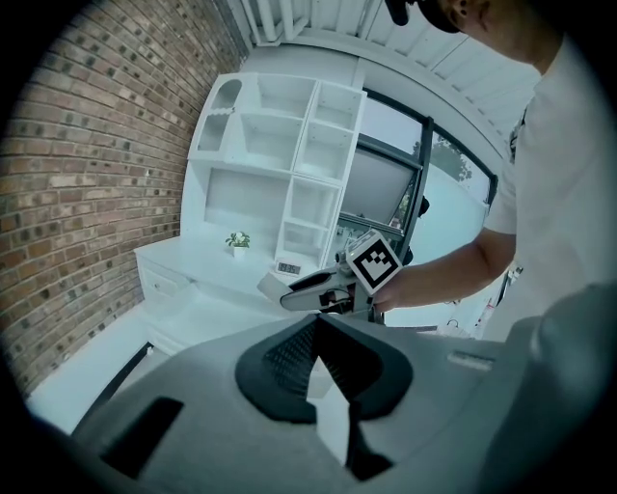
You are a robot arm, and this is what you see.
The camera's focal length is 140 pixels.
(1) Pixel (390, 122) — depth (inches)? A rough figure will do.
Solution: 49 inches.
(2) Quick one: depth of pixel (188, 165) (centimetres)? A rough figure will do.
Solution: 70 centimetres.
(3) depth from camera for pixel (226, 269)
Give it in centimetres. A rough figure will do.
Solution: 63 centimetres.
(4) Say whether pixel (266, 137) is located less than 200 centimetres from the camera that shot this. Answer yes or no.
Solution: Yes.
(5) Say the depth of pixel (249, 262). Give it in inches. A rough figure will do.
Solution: 29 inches.
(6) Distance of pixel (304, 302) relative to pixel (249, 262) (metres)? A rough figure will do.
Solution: 0.61 metres.
